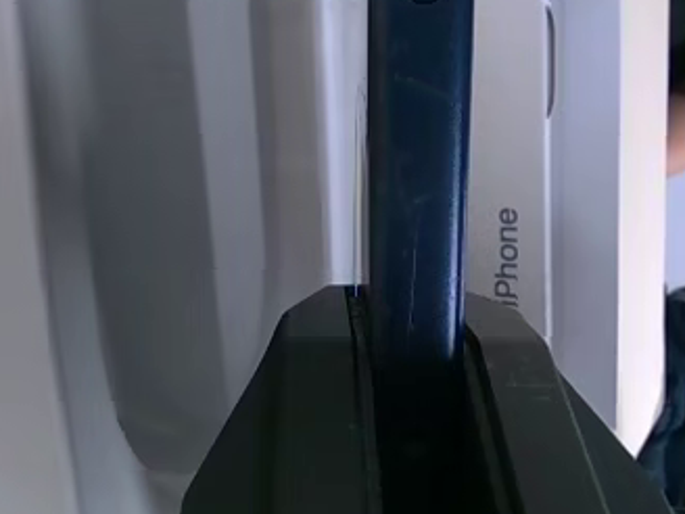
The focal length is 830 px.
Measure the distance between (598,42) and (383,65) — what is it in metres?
0.259

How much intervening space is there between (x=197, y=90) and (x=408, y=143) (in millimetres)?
63

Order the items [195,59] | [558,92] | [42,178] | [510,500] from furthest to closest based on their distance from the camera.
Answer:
[558,92]
[195,59]
[42,178]
[510,500]

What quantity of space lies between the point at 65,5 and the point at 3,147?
2.1 centimetres

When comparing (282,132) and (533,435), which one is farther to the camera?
(282,132)

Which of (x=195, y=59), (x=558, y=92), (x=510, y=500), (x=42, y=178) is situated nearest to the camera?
(x=510, y=500)

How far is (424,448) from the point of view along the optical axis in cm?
7.6

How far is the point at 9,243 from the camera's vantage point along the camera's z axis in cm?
10.0

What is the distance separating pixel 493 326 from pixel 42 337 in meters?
0.056

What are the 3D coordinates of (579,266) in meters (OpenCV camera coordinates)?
(0.091, 0.004, 0.319)

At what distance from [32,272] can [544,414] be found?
0.065m

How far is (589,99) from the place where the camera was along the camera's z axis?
31.0 cm

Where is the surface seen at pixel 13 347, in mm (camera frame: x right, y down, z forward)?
(-41, 11, 101)

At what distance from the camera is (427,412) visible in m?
0.076

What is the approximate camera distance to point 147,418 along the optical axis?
12.3cm

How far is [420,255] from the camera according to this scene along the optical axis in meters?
0.075

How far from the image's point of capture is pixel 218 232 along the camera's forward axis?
0.134 metres

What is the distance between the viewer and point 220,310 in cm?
13.6

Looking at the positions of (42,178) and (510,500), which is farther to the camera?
(42,178)

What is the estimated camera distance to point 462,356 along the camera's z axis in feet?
0.254

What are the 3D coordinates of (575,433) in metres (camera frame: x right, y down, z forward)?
(0.019, 0.015, 0.069)

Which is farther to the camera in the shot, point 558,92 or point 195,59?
point 558,92

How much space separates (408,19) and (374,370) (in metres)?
0.032
